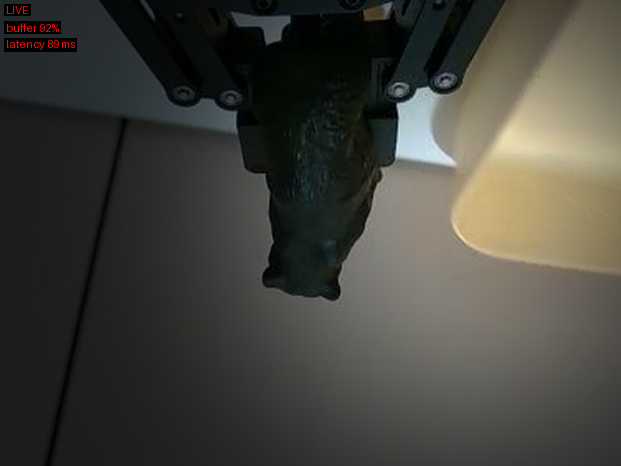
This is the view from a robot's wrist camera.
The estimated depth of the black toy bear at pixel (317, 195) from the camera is 15.6 centimeters.
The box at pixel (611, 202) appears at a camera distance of 43.0 centimeters.
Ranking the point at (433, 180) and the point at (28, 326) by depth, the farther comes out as the point at (433, 180).
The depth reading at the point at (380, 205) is 44.5 centimeters.
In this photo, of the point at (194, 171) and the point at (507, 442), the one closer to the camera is the point at (507, 442).
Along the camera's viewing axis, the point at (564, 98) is 39.4 centimeters out.
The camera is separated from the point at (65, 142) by 43.3 centimeters.
